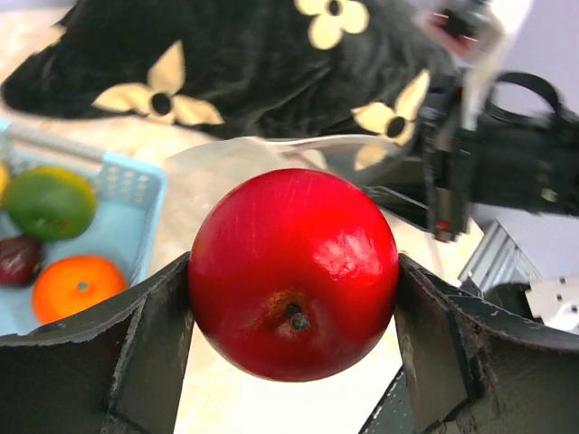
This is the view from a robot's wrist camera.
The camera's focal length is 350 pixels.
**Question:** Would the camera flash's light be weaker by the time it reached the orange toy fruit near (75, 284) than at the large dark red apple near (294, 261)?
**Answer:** Yes.

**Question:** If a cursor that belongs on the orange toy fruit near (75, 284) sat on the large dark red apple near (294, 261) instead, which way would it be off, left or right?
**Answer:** Right.

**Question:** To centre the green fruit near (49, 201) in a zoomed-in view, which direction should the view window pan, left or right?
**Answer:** Left.

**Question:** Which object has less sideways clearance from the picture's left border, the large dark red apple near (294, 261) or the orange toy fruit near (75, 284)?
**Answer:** The orange toy fruit.

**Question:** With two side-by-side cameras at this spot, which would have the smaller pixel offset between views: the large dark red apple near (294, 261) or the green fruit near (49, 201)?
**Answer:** The green fruit.

